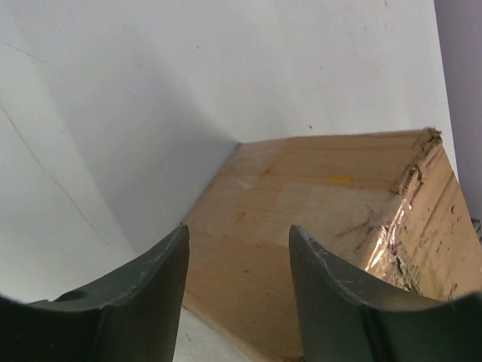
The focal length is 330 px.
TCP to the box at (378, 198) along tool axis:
0.5 inches
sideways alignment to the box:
2.7 inches to the right
